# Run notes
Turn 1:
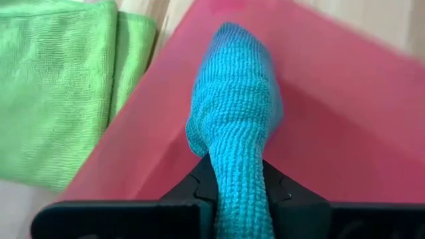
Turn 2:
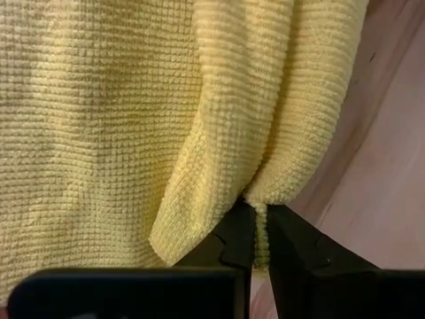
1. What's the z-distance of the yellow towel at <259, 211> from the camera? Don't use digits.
nine centimetres
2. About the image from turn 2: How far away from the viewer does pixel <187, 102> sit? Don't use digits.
eleven centimetres
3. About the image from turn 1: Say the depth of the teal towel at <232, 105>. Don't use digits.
nine centimetres
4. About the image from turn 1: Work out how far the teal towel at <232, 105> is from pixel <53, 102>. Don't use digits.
sixteen centimetres
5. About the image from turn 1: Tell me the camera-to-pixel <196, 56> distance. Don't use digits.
seventeen centimetres
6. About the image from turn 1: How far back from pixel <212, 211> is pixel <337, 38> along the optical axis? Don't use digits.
ten centimetres
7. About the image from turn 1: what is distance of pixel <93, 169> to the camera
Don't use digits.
sixteen centimetres
